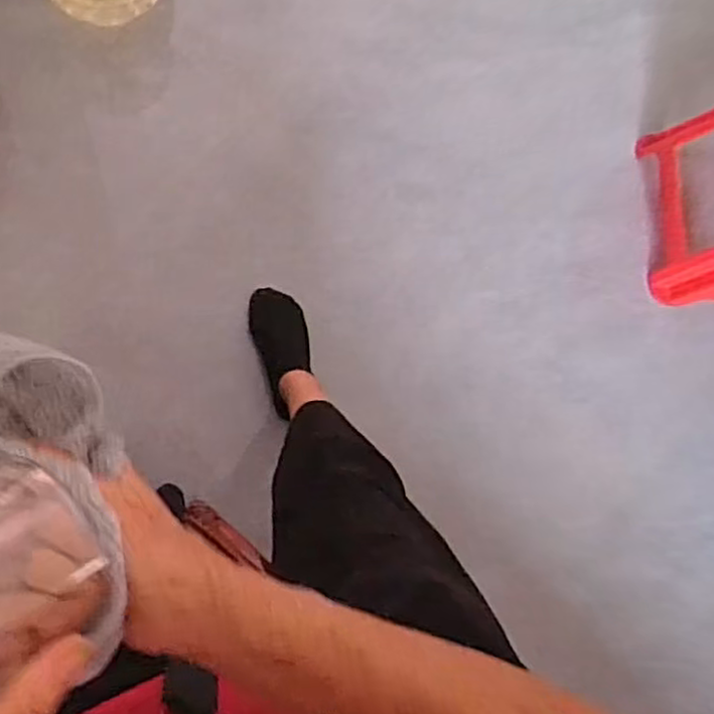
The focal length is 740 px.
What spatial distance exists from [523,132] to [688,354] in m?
0.426

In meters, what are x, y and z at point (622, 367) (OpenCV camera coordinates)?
(0.397, 0.008, 1.307)

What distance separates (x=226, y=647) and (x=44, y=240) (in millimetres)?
940

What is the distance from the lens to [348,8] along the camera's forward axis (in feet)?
4.014

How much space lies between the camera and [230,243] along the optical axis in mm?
1141

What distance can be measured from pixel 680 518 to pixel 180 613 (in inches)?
43.83

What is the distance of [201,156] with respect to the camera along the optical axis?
3.821 feet

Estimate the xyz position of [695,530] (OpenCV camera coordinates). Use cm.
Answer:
(48.0, 25.2, 127.5)

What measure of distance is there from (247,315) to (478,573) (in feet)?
1.733

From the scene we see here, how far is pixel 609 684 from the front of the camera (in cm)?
123.2

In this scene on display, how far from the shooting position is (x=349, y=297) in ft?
3.862

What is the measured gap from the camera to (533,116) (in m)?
1.277

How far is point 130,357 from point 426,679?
85.4cm

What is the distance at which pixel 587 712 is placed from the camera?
35.6 cm

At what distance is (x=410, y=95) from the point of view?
1.232 m

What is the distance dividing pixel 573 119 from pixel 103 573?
46.93 inches

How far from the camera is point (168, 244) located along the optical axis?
112.6 centimetres

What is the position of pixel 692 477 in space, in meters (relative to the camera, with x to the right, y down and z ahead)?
(0.480, 0.175, 1.280)
